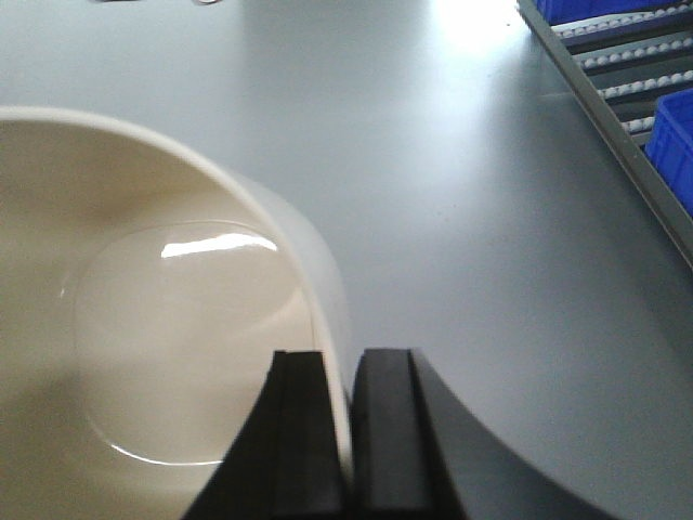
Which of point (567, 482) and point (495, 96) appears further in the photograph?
point (495, 96)

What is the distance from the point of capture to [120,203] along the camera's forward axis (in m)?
0.158

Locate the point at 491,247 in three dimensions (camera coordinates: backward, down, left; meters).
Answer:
(-1.334, 0.013, -0.361)

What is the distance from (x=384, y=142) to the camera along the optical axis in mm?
1624

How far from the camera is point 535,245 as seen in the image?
4.366 ft

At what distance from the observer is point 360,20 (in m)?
2.111

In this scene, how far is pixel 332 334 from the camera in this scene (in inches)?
4.16

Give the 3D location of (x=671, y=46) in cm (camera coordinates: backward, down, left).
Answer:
(-128.8, -46.9, -77.8)

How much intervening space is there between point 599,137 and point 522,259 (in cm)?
53.6

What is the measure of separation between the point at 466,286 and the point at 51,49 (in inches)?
74.16

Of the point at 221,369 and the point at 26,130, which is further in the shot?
the point at 221,369

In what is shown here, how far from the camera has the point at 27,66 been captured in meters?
2.047

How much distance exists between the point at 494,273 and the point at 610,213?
36.5 centimetres

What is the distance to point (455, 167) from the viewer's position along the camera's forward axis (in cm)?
153.3

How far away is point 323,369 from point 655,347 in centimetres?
124.2

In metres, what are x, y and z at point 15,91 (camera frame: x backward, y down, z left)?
(-1.939, -0.542, 1.186)

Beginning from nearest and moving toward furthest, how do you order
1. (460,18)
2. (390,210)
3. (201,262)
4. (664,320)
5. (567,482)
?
(201,262), (567,482), (664,320), (390,210), (460,18)

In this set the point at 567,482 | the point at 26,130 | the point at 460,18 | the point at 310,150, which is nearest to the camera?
the point at 26,130

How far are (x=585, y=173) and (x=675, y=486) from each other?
813mm

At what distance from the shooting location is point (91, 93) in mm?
1896

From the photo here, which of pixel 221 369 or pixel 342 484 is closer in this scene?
pixel 342 484

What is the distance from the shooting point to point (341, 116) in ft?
5.644

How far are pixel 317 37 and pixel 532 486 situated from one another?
2.143 metres
